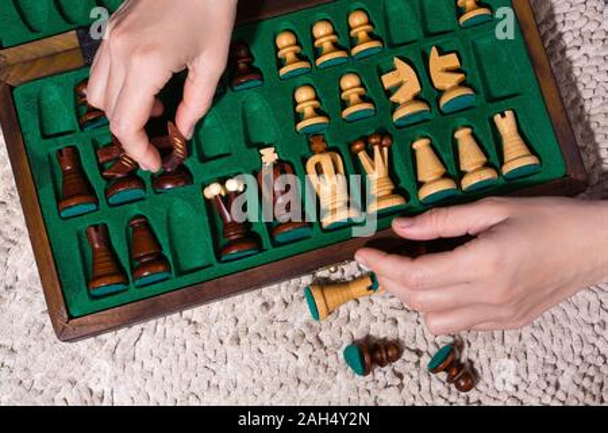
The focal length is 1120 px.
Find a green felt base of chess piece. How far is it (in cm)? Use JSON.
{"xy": [239, 255], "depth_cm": 69.8}
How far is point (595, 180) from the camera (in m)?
0.758
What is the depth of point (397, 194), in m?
0.704
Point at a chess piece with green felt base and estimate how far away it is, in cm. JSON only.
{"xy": [338, 295], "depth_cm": 72.5}
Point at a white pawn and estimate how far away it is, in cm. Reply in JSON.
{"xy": [356, 99], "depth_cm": 70.7}
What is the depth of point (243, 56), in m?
0.706
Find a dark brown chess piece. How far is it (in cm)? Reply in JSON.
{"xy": [281, 199], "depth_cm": 70.0}
